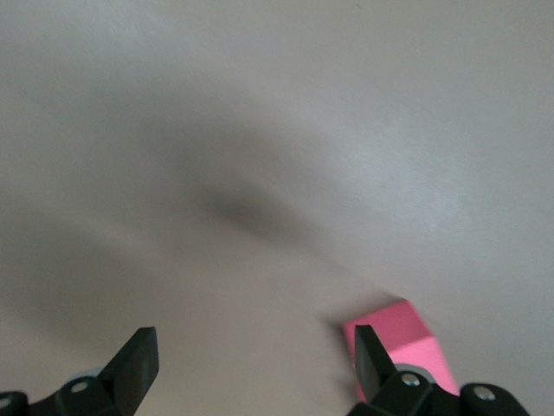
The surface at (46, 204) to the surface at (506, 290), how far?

41.0 cm

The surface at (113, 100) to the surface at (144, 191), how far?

7.9 cm

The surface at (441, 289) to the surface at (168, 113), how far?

27.5 cm

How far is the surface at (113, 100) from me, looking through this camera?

27.8 cm

